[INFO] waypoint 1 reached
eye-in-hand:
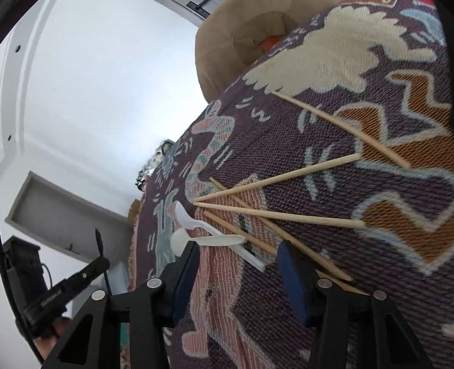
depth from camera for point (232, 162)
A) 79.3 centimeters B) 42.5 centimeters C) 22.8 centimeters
C

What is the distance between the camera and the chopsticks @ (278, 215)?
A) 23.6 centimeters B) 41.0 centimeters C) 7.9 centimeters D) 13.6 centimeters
D

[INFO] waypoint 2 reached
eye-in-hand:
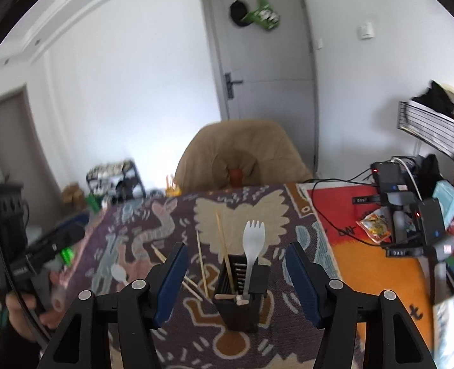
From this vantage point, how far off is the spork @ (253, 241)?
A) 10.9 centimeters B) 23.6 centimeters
B

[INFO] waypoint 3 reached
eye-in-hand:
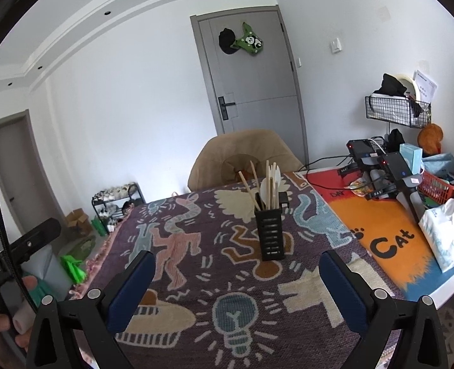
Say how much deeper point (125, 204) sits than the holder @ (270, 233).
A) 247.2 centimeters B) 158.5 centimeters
B

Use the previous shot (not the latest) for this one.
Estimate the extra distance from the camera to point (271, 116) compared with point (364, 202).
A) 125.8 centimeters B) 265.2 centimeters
A

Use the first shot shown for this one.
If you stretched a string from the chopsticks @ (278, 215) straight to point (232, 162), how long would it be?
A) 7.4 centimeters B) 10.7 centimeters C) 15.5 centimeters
B

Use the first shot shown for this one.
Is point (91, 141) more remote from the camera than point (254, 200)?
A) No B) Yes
B

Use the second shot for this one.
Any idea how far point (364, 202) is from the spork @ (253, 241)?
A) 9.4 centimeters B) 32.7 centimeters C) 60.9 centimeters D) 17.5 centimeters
B

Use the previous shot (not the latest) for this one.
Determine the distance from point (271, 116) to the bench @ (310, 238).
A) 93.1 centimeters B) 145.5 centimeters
B

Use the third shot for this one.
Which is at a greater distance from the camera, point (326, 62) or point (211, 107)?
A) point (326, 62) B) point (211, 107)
B

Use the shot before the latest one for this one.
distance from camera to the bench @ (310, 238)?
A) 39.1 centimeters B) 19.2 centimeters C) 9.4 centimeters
A

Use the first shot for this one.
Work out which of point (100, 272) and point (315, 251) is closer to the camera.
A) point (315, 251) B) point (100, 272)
A

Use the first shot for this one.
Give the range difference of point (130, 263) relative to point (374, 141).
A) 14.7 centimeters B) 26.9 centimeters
B

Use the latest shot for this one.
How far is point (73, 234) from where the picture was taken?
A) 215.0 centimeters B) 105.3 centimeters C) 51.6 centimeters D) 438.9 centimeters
A

